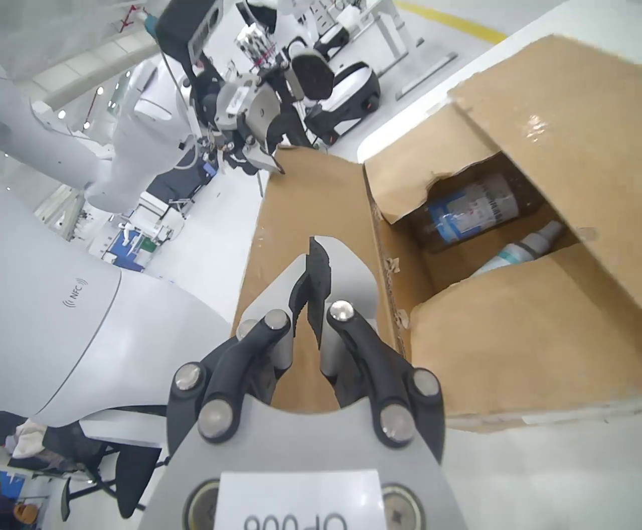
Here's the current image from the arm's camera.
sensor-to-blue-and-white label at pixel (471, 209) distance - 28.5 centimeters
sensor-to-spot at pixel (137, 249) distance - 392.2 centimeters
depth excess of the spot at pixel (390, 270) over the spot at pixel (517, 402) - 11.0 centimeters
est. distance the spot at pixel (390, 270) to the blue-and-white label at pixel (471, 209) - 15.3 centimeters
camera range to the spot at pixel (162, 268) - 367.5 centimeters
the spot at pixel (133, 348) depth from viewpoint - 29.1 centimeters
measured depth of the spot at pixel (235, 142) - 26.6 centimeters
